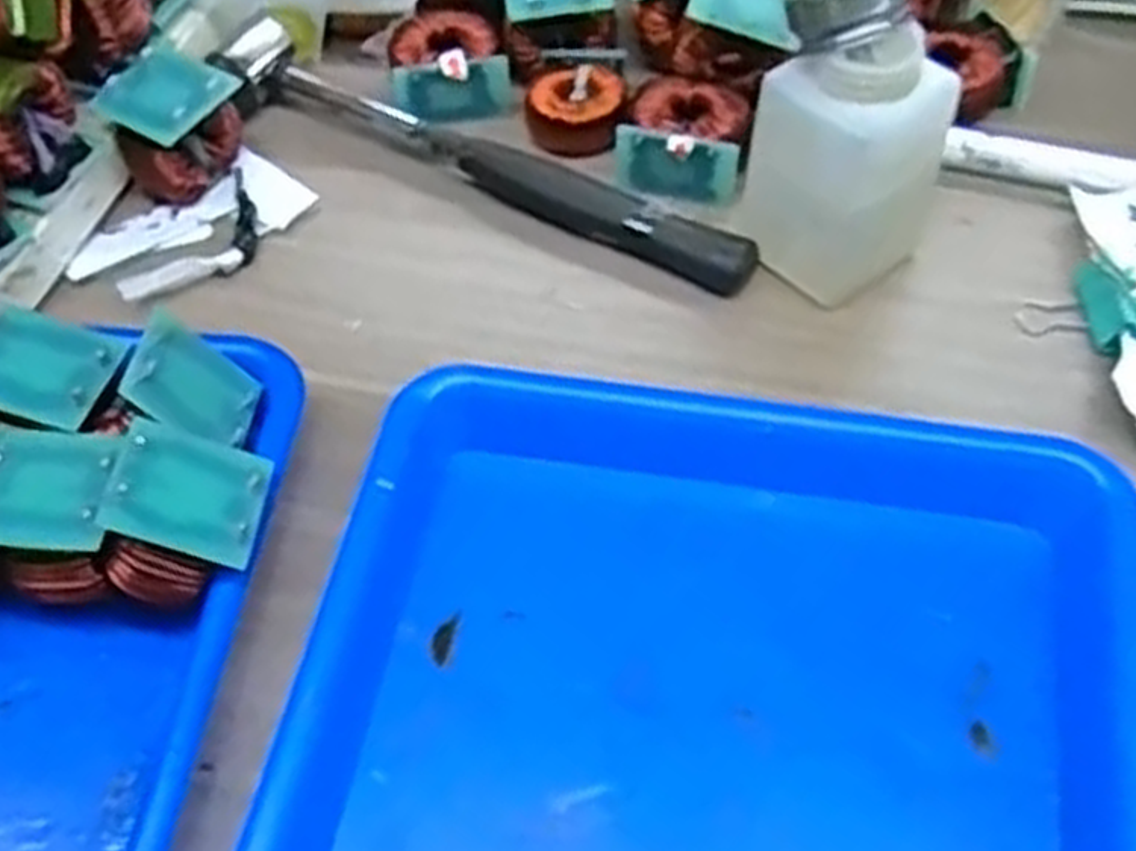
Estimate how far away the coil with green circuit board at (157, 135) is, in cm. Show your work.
Edge pixels: (134, 59), (226, 174)
True size ≈ 6.2 cm
Size in the image = √((226 - 134)² + (174 - 59)²) = 147 px
Focal length ≈ 1210 px
Distance from the camera = focal length × true size / size in the image = 1210 × 6.2 / 147 = 51.0 cm
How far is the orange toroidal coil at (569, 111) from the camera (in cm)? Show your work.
Edge pixels: (523, 103), (626, 103)
True size ≈ 4.5 cm
Size in the image = 626 - 523 = 103 px
Distance from the camera = focal length × true size / size in the image = 1210 × 4.5 / 103 = 52.9 cm
